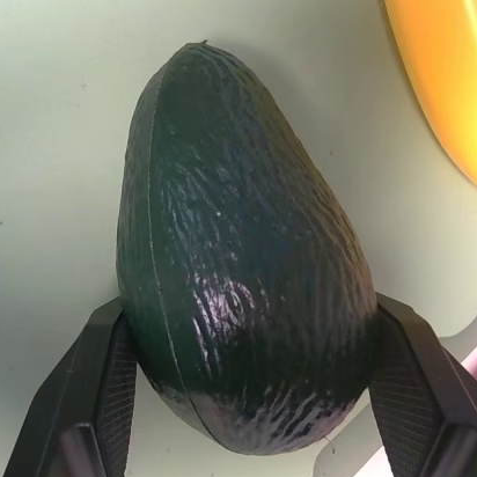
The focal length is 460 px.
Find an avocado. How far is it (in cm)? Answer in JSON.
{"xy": [246, 286], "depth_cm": 8.9}
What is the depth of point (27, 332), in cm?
12.2
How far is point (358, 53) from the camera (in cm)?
13.7
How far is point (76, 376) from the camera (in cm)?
9.1
